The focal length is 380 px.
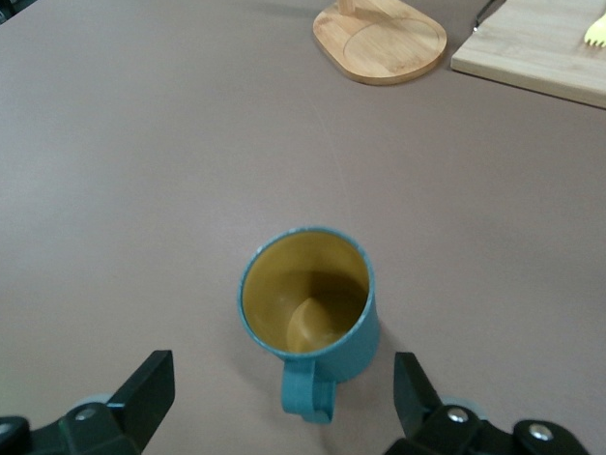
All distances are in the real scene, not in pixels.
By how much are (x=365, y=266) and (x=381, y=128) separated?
0.236 metres

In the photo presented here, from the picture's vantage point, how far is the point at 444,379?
0.260m

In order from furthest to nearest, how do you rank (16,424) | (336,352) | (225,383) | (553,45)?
(553,45) > (225,383) > (336,352) > (16,424)

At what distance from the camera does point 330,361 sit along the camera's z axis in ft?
0.699

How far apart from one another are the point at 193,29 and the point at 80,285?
48.3cm

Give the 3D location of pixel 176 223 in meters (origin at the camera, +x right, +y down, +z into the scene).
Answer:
(-0.135, -0.004, 0.402)

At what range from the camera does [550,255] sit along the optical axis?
0.292m

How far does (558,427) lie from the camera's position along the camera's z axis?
0.094 meters

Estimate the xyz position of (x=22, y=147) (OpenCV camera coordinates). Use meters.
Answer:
(-0.417, -0.119, 0.559)

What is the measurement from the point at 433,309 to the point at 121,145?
443 millimetres

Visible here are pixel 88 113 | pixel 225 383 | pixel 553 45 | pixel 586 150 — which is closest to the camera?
pixel 225 383

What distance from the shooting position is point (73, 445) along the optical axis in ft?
0.306

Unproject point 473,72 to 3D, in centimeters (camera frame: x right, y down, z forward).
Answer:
(19.4, -17.6, 42.4)

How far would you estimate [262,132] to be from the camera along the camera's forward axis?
45.3cm

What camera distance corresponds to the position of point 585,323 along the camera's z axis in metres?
0.259

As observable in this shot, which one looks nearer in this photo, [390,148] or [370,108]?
[390,148]

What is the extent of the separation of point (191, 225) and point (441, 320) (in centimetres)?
25.9

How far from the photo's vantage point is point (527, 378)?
0.248m

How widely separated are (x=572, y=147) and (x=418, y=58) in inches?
7.94

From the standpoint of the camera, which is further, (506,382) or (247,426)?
(247,426)

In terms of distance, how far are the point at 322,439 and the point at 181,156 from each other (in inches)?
13.84

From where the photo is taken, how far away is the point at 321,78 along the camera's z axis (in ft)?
1.600
